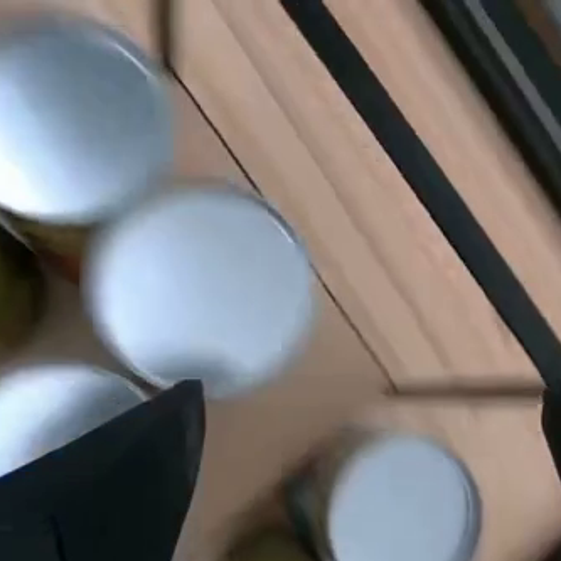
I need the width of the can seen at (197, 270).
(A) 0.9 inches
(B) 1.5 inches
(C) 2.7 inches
(C) 2.7 inches
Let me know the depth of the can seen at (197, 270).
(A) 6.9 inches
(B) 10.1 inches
(A) 6.9 inches
